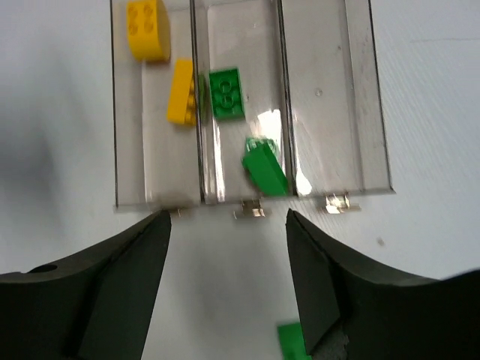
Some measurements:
[request] Does the yellow brick @ (147, 16) need to move down or up in the image so that it reaches the green brick @ (226, 88)?
[reply] Down.
[request] To place the green brick @ (226, 88) at the yellow brick @ (147, 16), which direction across the image would it travel, left or right?
[reply] Left.
[request] Is the 1 cm opening of the gripper too small for the green brick @ (226, 88)? (Y/N)
[reply] Y.
